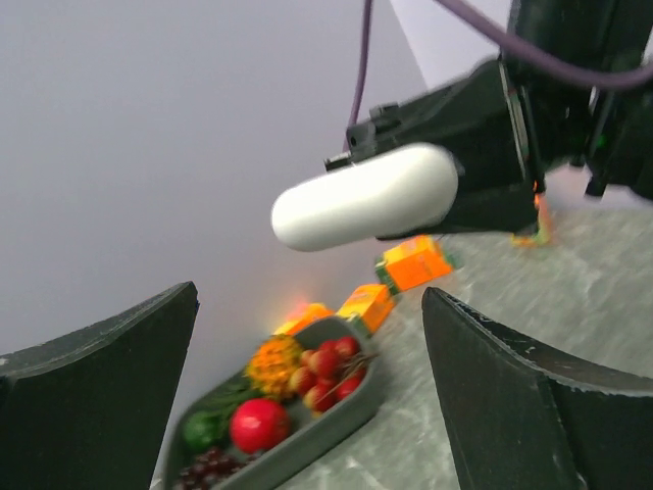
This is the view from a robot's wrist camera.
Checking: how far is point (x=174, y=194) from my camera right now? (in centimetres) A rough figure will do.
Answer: Around 70cm
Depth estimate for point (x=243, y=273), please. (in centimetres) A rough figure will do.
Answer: Around 77cm
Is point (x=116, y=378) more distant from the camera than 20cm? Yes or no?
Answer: No
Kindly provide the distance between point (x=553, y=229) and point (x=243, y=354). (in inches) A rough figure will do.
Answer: Around 25in
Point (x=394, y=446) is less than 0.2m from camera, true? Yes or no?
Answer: No
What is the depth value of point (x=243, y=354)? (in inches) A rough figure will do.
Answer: Around 31in
